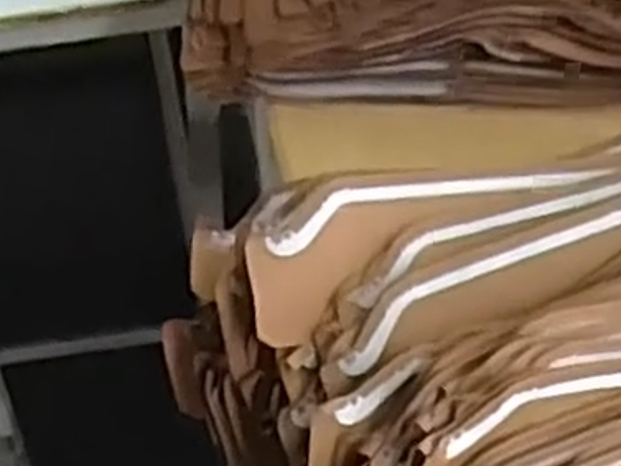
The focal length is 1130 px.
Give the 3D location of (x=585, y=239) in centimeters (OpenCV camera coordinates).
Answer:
(16.5, 0.6, 72.1)

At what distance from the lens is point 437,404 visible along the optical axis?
0.628m

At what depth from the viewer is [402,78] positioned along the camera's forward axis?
0.915 m

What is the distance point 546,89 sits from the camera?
3.079 ft

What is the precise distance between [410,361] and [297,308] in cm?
7.5

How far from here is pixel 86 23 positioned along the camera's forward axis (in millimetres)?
1148

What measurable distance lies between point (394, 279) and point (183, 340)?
0.142 m

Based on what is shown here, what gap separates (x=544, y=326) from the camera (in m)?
0.655

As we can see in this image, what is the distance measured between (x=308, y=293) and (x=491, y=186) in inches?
5.53

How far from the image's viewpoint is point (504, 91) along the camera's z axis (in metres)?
0.937

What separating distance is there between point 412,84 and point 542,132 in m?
0.119

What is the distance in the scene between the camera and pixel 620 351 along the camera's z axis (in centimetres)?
65.3

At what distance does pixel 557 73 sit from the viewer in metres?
0.925

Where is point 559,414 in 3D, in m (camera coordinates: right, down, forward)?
(0.134, 0.100, 0.637)

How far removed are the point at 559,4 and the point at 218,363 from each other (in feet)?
1.243

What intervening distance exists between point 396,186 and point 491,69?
8.87 inches

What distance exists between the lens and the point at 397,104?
941 millimetres

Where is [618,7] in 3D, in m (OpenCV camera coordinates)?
(0.220, -0.162, 0.880)
